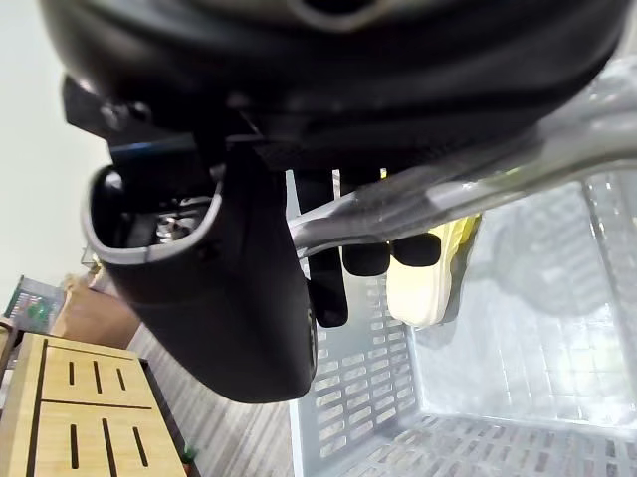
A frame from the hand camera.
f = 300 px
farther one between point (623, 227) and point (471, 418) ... Point (471, 418)
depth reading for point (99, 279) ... 183.3 cm
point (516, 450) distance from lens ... 23.6 cm
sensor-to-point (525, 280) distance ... 27.5 cm
